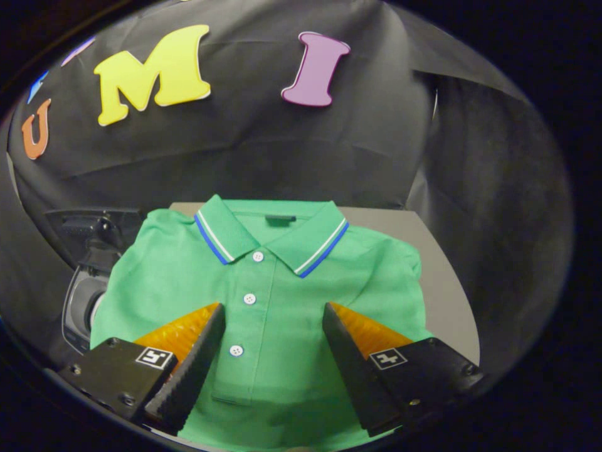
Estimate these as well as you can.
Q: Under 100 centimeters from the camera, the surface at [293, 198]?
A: Yes.
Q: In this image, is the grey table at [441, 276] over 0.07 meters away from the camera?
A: Yes.
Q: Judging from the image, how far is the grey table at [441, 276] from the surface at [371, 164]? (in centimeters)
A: About 47.6 centimeters.
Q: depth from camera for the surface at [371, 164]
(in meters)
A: About 0.551 meters.
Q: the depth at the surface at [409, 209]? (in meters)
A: About 0.608 meters.
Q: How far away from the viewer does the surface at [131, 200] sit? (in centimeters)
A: About 50.8 centimeters.
